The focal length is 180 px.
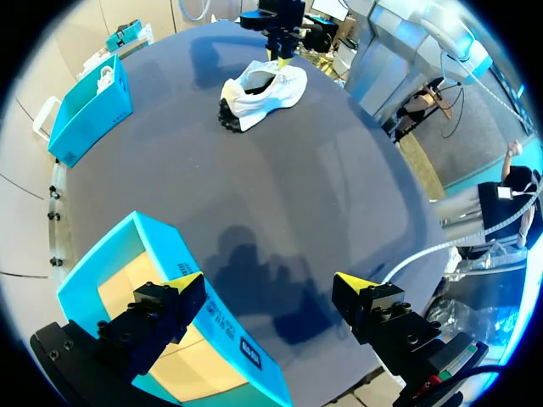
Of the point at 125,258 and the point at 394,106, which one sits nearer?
the point at 125,258

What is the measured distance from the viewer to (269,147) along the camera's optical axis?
0.385 metres

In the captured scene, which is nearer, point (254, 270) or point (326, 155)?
point (254, 270)

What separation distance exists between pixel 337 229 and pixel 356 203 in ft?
0.274

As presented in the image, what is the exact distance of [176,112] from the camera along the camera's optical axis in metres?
0.384

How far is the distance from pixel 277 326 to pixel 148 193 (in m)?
0.383

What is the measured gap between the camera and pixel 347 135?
42.7 centimetres

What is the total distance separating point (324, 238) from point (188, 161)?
330 millimetres

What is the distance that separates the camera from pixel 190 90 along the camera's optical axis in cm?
40.9

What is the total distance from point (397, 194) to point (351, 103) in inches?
12.62

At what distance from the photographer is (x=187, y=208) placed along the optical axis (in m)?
0.330

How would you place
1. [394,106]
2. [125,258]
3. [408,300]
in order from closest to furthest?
[125,258] → [408,300] → [394,106]

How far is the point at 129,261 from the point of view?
0.274m

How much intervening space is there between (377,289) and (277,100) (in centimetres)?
43.0

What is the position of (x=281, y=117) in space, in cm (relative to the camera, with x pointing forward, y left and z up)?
(41.2, -2.8, 22.8)

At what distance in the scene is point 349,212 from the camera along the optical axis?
37.1 centimetres

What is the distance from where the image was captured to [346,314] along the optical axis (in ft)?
0.280

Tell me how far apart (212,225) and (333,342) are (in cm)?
36.1

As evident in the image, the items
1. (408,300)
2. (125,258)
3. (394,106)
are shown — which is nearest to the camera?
(125,258)

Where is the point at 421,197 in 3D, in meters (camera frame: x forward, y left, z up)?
(0.419, -0.480, 0.034)

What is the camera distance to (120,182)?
0.320 m

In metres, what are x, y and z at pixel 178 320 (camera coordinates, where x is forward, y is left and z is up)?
(0.066, 0.044, -0.055)

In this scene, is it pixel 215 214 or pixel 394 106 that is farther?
pixel 394 106
